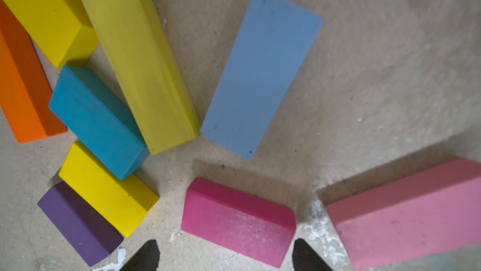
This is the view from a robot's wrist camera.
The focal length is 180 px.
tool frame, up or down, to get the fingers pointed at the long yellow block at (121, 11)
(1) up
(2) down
(1) up
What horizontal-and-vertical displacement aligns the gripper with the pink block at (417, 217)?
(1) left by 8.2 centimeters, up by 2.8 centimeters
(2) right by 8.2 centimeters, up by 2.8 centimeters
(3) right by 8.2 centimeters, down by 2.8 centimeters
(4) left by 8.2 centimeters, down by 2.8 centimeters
(2) right by 8.2 centimeters, up by 2.8 centimeters
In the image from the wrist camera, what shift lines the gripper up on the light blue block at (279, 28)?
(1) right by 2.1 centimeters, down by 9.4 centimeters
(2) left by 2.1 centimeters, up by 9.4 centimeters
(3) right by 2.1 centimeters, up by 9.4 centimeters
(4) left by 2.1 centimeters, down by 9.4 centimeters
(3) right by 2.1 centimeters, up by 9.4 centimeters
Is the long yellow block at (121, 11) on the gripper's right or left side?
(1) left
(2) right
(1) left
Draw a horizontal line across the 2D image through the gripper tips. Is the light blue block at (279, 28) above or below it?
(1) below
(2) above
(2) above
